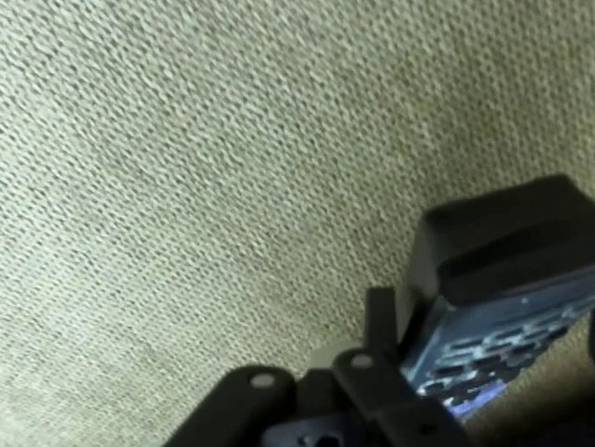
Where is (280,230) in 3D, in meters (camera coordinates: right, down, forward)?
(-0.006, 0.003, 0.238)

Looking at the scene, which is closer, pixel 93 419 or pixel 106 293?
pixel 106 293

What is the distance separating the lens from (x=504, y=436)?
0.29 metres

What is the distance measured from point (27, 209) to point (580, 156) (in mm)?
197

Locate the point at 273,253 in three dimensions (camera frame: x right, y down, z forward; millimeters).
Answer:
(-9, 11, 244)

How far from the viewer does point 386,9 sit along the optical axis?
0.20 m

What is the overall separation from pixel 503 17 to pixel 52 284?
191 millimetres

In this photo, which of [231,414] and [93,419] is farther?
[93,419]

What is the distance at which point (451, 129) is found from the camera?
21.4cm

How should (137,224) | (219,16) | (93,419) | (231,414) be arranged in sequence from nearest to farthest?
(231,414) < (219,16) < (137,224) < (93,419)

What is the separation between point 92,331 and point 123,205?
6.4 centimetres

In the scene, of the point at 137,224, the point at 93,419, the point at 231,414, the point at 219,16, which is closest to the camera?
the point at 231,414

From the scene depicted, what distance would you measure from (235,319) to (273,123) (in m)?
0.09

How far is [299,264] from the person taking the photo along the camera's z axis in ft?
0.81

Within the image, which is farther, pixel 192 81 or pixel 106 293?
pixel 106 293

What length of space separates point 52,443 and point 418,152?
0.727ft

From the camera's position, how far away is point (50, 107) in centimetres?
22.1

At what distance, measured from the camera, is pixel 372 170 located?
0.22 meters

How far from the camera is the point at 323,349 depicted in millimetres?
267

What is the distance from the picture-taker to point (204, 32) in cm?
20.3

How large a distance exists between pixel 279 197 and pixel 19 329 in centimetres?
12.4

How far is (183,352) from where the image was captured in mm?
275

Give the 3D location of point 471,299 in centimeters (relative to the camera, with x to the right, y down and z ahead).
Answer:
(3.5, 1.5, 12.6)
